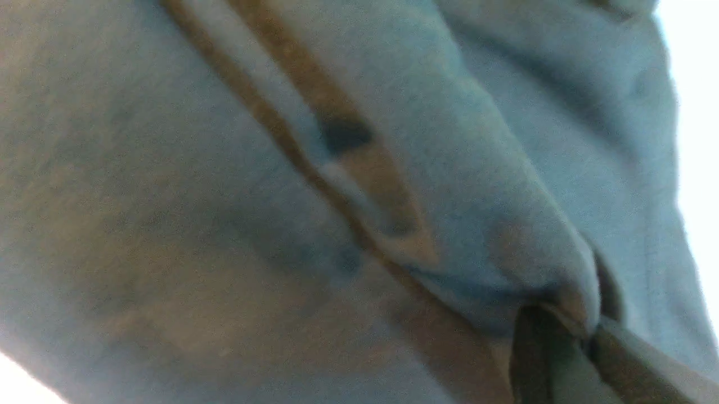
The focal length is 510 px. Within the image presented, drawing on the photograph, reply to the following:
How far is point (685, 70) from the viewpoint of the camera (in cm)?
17.8

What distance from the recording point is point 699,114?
0.590ft

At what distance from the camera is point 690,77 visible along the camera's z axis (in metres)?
0.179

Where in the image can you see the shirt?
[168,196]
